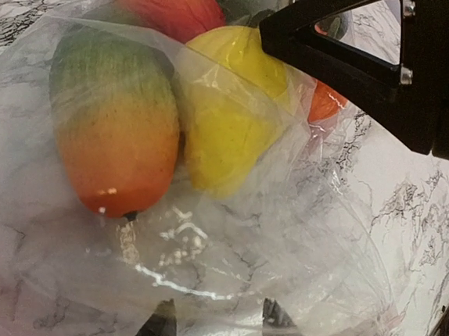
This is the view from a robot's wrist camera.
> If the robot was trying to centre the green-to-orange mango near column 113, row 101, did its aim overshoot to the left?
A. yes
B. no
B. no
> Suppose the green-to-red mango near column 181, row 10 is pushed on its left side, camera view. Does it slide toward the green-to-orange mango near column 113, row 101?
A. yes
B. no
B. no
